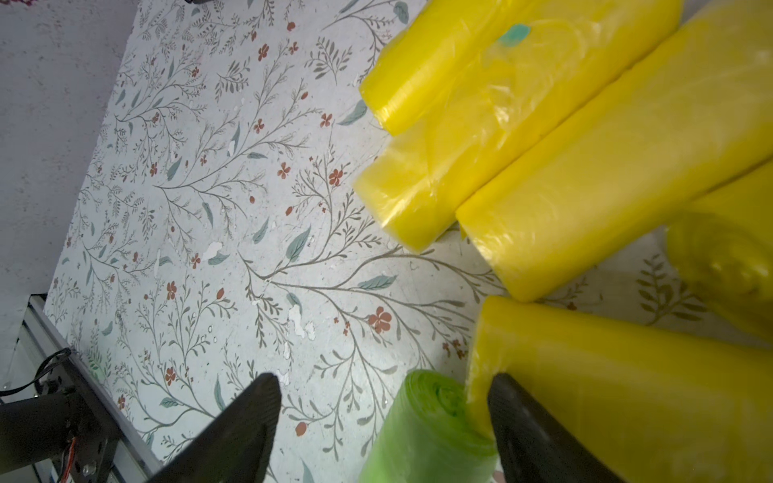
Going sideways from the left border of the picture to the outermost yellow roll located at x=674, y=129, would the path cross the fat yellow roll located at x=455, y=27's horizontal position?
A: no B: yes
B
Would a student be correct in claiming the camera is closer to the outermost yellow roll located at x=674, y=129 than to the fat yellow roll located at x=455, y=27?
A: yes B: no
A
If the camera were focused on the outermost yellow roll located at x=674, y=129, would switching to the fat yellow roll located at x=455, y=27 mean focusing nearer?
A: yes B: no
B
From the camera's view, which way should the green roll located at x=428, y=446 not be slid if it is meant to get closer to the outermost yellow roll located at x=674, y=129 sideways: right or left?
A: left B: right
A
